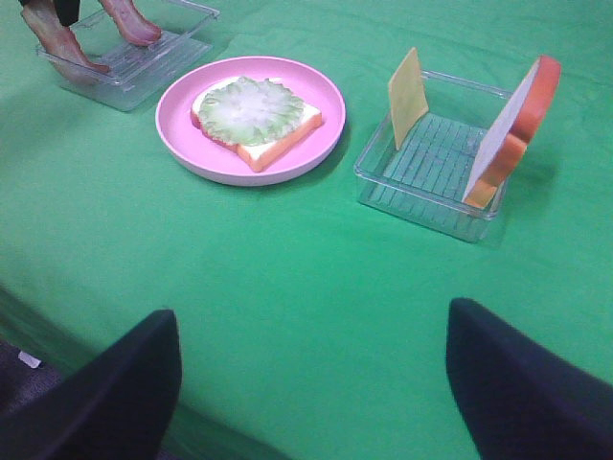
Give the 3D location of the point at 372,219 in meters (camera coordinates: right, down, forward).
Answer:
(0.064, 0.007, 0.464)

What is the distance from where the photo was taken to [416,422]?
0.34 meters

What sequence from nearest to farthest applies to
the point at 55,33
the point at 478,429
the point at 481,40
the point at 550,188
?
the point at 478,429
the point at 550,188
the point at 55,33
the point at 481,40

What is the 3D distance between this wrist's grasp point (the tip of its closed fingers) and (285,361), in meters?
0.26

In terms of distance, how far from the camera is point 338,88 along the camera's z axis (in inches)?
23.78

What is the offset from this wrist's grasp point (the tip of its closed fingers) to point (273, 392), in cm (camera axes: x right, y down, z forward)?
(-2.5, 10.1, 23.4)

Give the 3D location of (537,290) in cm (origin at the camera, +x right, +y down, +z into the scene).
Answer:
(19.9, 6.7, 41.5)

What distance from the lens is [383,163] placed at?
51.2cm

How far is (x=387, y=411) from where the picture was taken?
0.35 meters

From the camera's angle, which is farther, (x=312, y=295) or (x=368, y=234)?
(x=368, y=234)

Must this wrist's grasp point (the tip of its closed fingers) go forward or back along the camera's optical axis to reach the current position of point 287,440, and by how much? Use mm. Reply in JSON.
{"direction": "forward", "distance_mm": 215}

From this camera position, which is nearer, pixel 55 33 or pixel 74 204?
pixel 74 204

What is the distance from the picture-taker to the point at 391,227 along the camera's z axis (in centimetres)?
45.8

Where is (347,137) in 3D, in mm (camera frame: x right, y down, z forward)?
(46, -85, 542)

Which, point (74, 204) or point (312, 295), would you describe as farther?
point (74, 204)

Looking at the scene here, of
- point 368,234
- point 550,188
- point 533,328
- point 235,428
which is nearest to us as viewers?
point 235,428

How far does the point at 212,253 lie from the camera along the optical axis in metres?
0.43

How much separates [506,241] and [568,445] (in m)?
0.41

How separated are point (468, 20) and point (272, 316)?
1.846 ft

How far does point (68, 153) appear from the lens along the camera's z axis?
20.37 inches

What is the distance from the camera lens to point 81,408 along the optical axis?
0.246 feet

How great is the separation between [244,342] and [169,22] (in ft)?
1.70

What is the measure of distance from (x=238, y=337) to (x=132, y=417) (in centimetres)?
29.8

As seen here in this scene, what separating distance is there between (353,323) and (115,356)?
314 millimetres

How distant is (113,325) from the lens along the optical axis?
0.39 metres

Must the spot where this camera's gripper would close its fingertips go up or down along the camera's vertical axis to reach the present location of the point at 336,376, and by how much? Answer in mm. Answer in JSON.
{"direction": "down", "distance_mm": 92}

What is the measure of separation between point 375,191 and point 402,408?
19.9 centimetres
